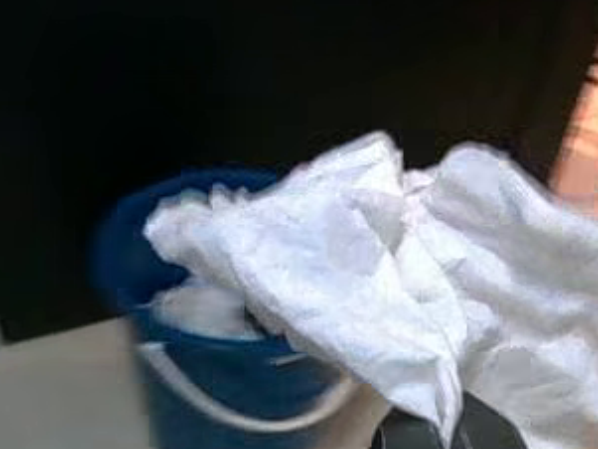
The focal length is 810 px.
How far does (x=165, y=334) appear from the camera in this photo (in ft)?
2.50

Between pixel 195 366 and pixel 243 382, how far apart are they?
0.05 metres

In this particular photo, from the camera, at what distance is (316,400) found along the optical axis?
2.784ft

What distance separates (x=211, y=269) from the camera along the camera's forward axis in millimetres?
140

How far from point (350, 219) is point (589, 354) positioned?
44mm

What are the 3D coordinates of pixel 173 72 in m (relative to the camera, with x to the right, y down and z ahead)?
(-0.137, -0.166, 0.941)

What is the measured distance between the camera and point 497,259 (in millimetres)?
128

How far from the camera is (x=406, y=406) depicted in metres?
0.10

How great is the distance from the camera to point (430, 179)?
14.4 centimetres

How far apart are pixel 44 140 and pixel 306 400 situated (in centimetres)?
40.1

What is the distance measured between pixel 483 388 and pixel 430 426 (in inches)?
1.30

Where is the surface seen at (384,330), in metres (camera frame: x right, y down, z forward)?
(0.012, 0.015, 0.112)

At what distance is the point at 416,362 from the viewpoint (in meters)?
0.10

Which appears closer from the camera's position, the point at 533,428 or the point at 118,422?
the point at 533,428

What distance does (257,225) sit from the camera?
131 mm
